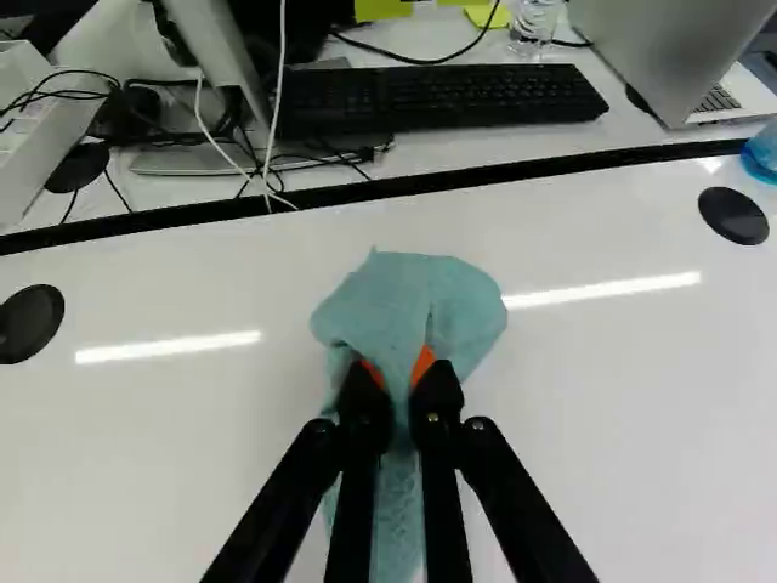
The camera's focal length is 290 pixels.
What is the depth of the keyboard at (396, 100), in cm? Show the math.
Real size ≈ 42.8 cm
Edges: (281, 104), (599, 95)
Size in the image = √((599 − 281)² + (104 − 95)²) = 318 px
Depth = focal length × real size ÷ size in the image = 290 × 42.8 ÷ 318 = 39.0 cm
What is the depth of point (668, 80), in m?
0.37
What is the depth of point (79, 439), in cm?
24.3
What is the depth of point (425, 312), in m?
0.14
